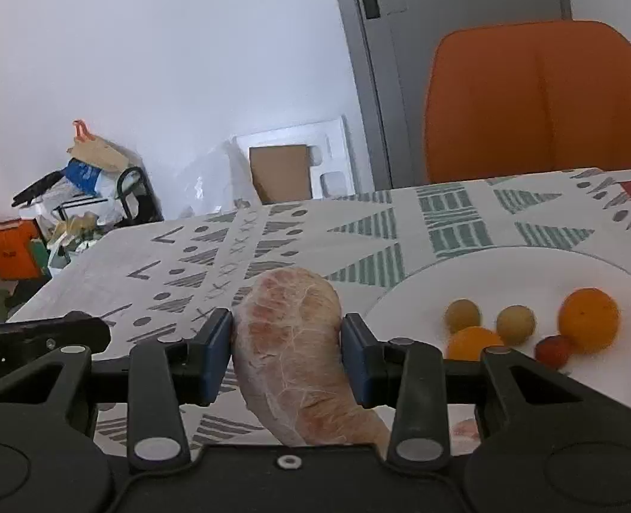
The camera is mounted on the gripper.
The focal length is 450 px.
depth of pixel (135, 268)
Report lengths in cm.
Maybe 49.3 cm.
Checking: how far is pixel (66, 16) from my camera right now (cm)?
I'd estimate 155.0 cm.
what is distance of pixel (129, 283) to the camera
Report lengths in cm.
Around 46.2 cm.
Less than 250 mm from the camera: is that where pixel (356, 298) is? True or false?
false
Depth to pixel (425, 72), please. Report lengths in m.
Roughly 1.515 m from the viewpoint.
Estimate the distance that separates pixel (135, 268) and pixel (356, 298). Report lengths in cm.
Close to 27.7 cm.
